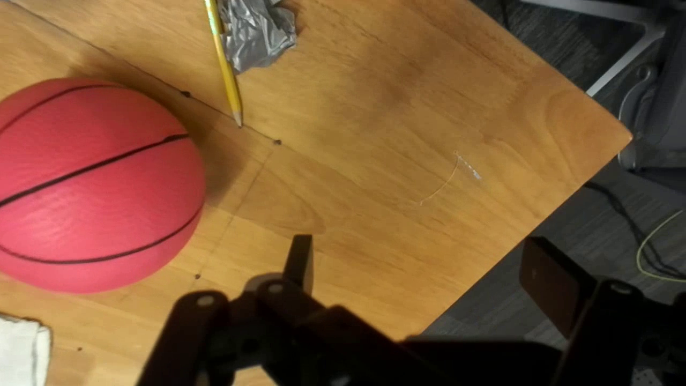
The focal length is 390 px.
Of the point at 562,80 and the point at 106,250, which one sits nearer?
the point at 106,250

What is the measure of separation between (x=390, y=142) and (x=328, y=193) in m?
0.07

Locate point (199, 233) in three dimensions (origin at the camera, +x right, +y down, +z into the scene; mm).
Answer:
(-122, 32, 330)

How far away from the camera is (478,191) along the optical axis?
323 mm

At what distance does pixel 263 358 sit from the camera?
116 millimetres

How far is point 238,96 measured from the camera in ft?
0.88

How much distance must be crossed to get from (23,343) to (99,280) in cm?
27.0

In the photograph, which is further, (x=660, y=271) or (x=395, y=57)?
(x=660, y=271)

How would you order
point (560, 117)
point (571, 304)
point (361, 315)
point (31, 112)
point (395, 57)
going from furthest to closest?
point (361, 315)
point (560, 117)
point (395, 57)
point (31, 112)
point (571, 304)

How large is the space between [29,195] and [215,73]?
0.13 m

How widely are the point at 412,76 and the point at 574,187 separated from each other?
0.17m

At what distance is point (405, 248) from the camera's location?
1.158 ft

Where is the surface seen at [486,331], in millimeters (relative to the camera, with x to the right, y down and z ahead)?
(632, 606, 1758)

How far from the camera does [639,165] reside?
1.21 m

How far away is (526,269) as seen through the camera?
0.16m

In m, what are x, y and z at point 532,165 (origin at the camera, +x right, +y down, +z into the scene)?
(0.149, -0.023, 0.313)

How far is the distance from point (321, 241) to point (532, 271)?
21.3cm

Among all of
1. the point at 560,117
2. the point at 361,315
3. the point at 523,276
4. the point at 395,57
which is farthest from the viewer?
the point at 361,315

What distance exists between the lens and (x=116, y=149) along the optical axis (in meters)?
0.19

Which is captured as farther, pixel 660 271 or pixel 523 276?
pixel 660 271

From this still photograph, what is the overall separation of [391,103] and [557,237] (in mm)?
1438

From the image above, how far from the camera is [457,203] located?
328mm

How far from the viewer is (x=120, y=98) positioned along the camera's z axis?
208 millimetres
